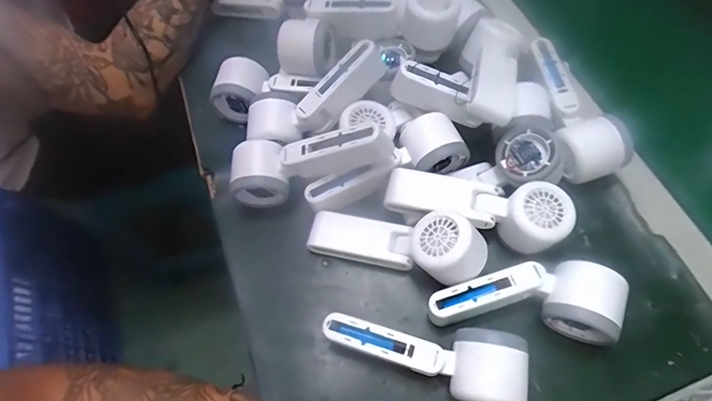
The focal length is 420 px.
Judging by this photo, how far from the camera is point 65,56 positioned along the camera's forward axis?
42.1 cm

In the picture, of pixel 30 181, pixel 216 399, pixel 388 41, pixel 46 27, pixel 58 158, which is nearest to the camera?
pixel 216 399

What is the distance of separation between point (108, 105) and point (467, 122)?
1.282ft

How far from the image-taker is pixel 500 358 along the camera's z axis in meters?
0.319

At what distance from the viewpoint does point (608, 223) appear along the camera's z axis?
399 millimetres

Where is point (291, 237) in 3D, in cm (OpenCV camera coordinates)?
(-6.4, 3.7, 41.8)

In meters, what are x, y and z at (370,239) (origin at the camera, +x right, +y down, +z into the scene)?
(0.014, 0.037, 0.392)

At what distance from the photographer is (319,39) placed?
437mm

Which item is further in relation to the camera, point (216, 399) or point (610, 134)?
point (610, 134)

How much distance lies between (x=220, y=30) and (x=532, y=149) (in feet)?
1.303

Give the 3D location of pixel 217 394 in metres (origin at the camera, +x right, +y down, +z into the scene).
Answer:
(-0.103, 0.145, 0.314)

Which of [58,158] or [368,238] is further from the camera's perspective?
[58,158]

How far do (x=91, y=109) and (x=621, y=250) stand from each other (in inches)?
22.47

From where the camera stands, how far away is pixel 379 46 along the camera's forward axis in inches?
17.93

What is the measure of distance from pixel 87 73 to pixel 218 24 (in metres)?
0.162

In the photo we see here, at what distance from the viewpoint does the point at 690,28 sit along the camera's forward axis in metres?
0.698

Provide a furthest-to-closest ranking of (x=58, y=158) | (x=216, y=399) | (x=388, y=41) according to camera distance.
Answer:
(x=58, y=158), (x=388, y=41), (x=216, y=399)

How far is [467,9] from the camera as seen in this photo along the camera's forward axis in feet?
1.516

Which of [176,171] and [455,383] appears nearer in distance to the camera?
[455,383]

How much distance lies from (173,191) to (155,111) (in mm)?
285

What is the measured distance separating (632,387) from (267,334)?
0.317m

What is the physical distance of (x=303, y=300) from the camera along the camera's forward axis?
40.0 centimetres

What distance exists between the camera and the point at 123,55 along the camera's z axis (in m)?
0.460
